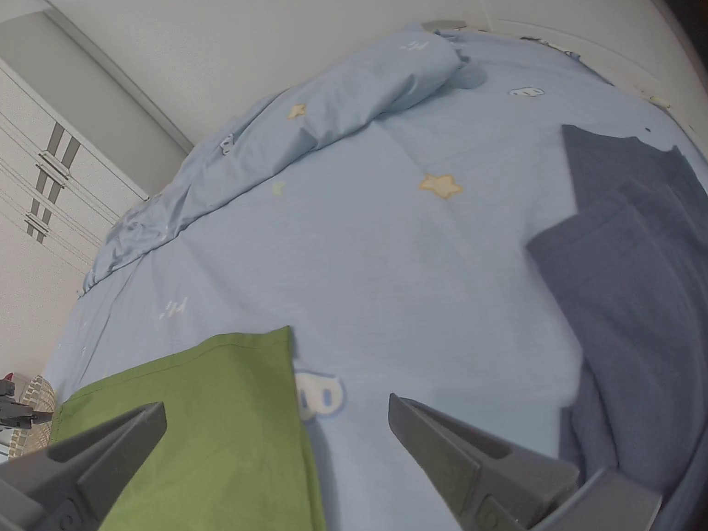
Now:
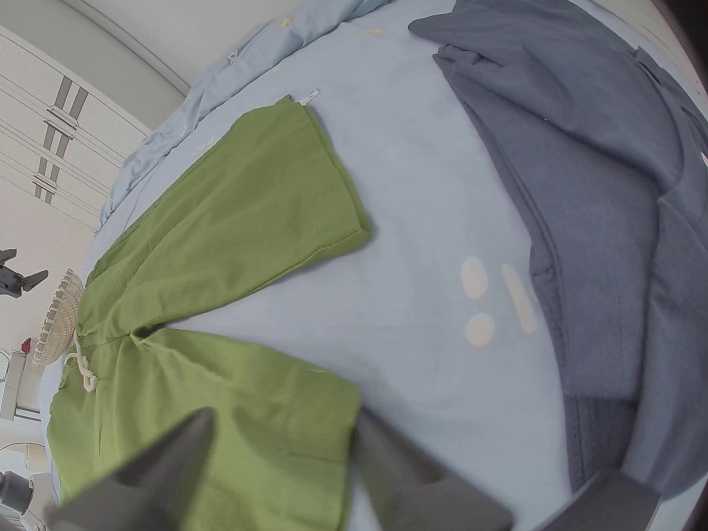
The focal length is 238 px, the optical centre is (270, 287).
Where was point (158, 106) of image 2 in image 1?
[154, 163]
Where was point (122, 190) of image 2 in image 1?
[103, 269]
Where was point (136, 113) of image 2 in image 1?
[129, 171]
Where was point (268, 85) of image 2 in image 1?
[264, 232]
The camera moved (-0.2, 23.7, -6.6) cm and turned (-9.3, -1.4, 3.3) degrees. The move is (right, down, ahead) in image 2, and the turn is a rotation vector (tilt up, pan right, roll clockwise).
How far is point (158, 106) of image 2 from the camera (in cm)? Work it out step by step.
Same point in image 1: (154, 163)
Lens distortion: too large to triangulate
Estimated depth ~ 114.6 cm
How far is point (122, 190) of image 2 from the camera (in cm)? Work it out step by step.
Same point in image 1: (103, 269)
Lens distortion: too large to triangulate
Estimated depth ~ 83.8 cm
